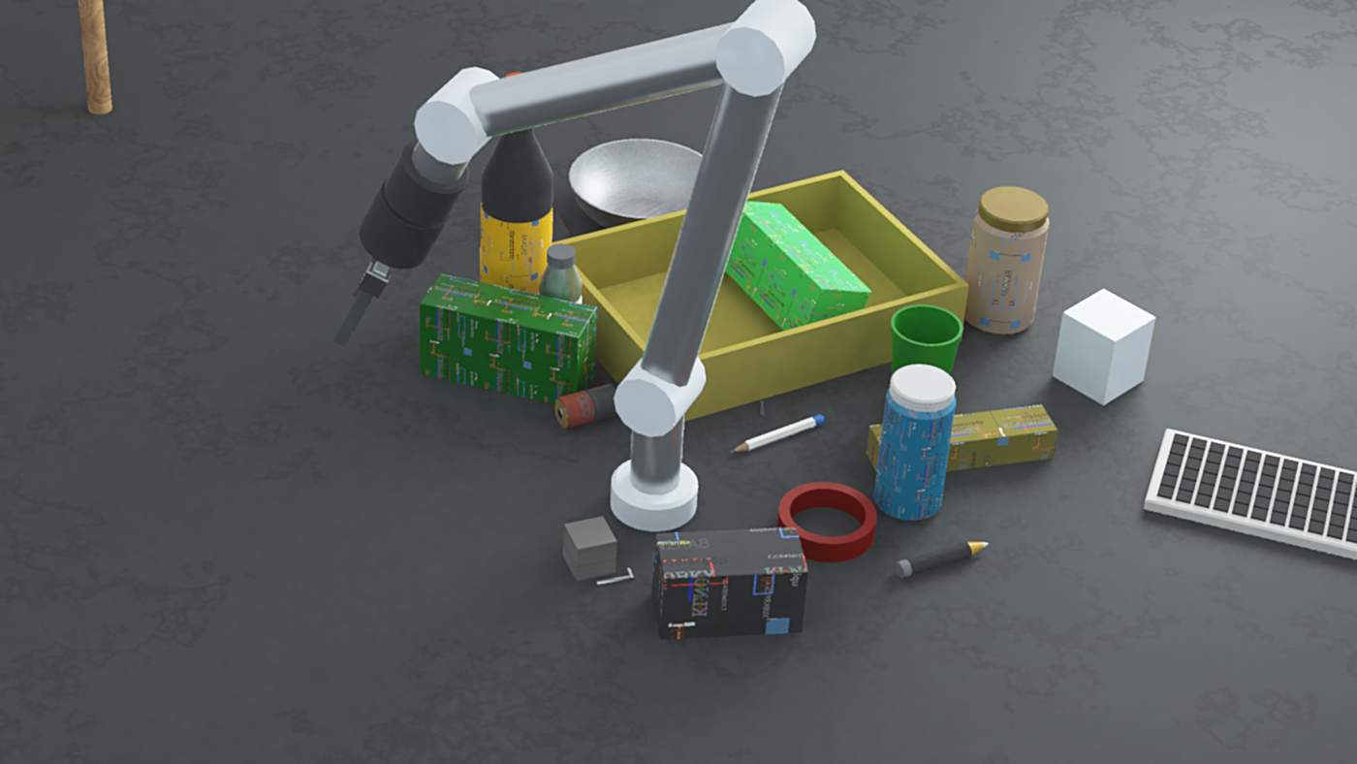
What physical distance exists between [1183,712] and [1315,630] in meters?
0.190

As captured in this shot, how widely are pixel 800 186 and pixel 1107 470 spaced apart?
0.520 meters

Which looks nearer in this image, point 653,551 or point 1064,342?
point 653,551

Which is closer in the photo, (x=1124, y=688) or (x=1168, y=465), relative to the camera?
(x=1124, y=688)

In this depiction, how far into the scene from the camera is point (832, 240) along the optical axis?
2.978 meters

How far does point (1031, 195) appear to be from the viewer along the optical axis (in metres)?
2.802

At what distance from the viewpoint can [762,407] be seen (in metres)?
2.708

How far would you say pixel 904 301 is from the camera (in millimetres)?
2756

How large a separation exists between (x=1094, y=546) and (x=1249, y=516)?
0.544ft

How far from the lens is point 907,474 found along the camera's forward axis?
2.531 meters

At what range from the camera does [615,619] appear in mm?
2430

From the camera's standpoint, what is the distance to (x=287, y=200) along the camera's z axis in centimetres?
299.4

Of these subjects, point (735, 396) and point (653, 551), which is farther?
point (735, 396)

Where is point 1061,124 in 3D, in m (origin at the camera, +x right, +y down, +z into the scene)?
(0.482, -0.323, 3.231)

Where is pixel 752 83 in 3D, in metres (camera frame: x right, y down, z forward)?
(0.064, -0.256, 2.210)

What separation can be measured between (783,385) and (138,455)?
675mm

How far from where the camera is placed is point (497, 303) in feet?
8.798

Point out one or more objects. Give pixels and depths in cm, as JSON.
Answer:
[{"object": "cube", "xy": [589, 548], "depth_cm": 245.3}]
